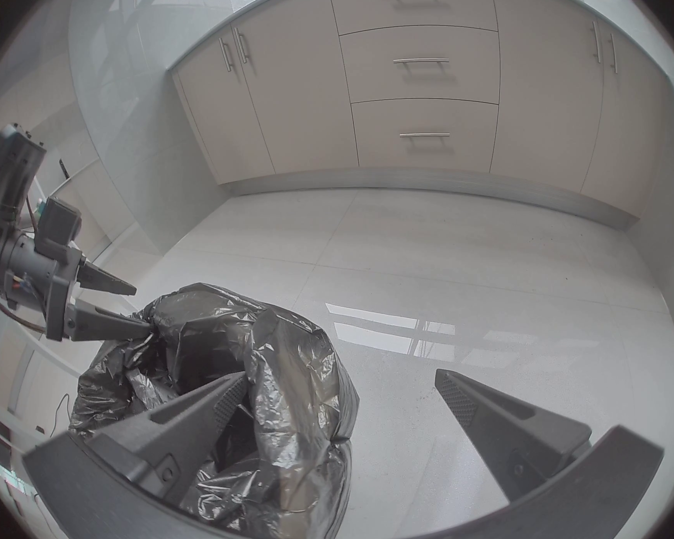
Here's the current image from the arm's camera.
Operator: The point at (445, 248) to the point at (347, 165), how far in cm?
Robot: 46.1 centimeters
Operator: Okay, the point at (436, 414) versus the point at (347, 165): which one's closer to the camera?
Robot: the point at (436, 414)
Operator: Tell me the depth offset from the point at (484, 265) to the point at (445, 248). (Unit: cm)
Robot: 6.3 centimeters
Operator: Distance of the point at (479, 203) relative to the point at (484, 265) in cm?
Robot: 32.6 centimeters
